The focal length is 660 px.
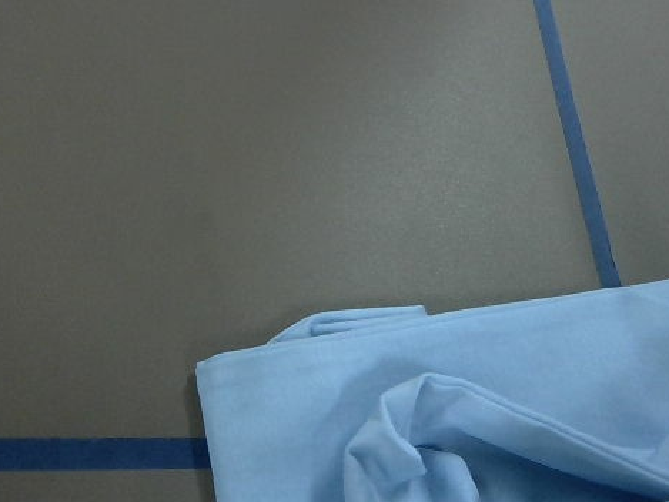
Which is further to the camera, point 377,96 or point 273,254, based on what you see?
point 377,96

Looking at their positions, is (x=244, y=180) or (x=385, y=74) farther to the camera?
(x=385, y=74)

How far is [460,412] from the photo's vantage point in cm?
23.5

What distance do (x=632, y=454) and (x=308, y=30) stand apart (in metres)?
0.23

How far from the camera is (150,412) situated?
229 millimetres

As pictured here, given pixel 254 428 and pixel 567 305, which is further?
pixel 567 305

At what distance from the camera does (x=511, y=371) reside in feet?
0.84

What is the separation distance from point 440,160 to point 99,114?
0.15 m

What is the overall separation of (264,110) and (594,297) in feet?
0.53

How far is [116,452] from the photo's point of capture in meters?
0.22

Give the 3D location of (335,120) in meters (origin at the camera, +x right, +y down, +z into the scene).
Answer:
(0.001, -0.058, 0.295)

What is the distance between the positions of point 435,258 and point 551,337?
5.5 centimetres

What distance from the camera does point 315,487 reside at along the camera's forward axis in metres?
0.22

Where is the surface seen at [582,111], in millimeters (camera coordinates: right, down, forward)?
(123, -69, 330)

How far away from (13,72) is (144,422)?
0.509 ft

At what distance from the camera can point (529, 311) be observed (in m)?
0.27

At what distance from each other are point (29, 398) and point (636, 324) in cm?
23.6

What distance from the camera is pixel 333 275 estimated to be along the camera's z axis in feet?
0.86

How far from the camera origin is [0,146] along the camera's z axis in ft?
0.84

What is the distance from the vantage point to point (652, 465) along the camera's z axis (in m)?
0.25

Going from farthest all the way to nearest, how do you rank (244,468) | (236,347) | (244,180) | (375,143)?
(375,143) > (244,180) > (236,347) > (244,468)

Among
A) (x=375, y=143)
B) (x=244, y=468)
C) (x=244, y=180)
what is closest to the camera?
(x=244, y=468)

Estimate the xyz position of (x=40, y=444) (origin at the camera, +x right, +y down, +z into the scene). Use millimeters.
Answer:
(-96, 63, 218)
